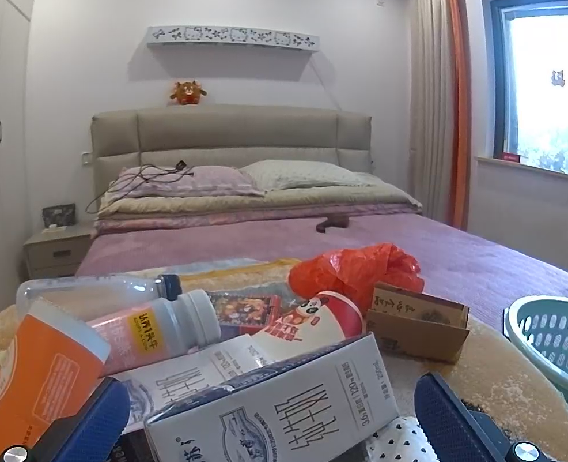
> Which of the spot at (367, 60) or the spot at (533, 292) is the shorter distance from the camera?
The spot at (533, 292) is nearer.
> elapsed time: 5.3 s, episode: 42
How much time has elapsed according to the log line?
The elapsed time is 5.3 s.
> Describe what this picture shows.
A bedroom with a large bed and a window in the background, and a cluttered pile of boxes, bottles, paper cups and a red plastic bag in front of the camera.
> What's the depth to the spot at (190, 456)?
The spot at (190, 456) sits about 12.3 centimeters away.
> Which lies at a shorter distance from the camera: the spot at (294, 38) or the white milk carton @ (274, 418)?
Closer: the white milk carton @ (274, 418)
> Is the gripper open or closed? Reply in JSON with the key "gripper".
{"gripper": "open"}
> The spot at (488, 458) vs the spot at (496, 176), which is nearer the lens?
That would be the spot at (488, 458).
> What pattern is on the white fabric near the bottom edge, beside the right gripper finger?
It has small black dots scattered on white.
